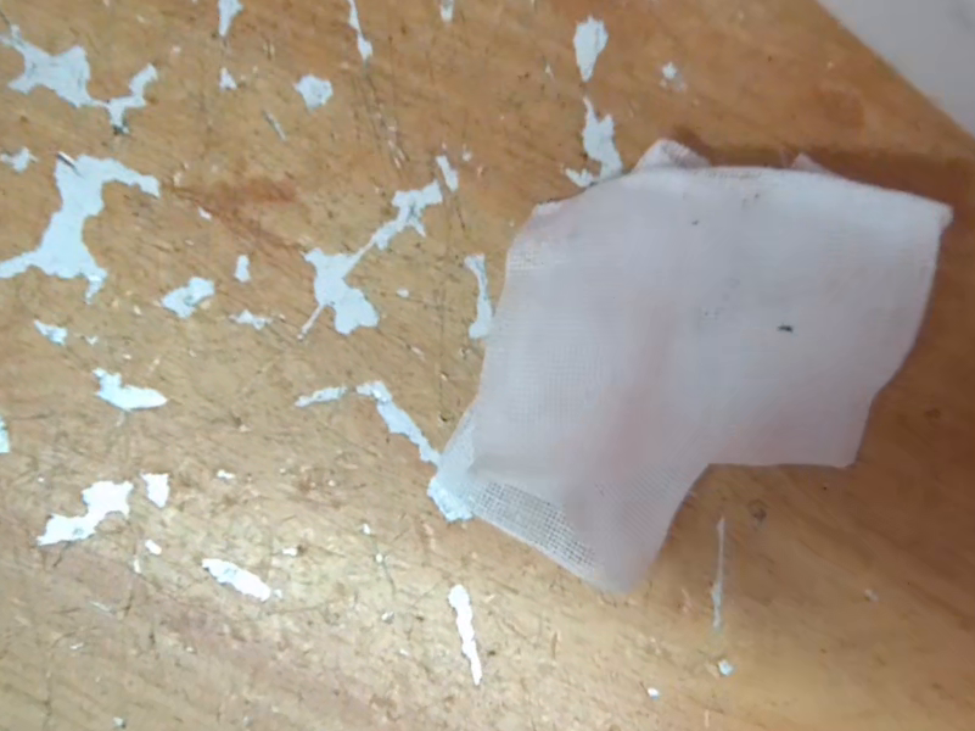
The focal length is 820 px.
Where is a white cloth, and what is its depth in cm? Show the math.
Location: (710, 310)
Endpoints: (615, 590), (753, 169)
Size in pixels = √((753 − 615)² + (590 − 169)²) = 443 px
True size ≈ 7.9 cm
Distance = focal length × true size ÷ size in pixels = 820 × 7.9 ÷ 443 = 14.6 cm
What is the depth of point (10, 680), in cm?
17.1
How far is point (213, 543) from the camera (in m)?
0.165
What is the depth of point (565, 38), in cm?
15.0
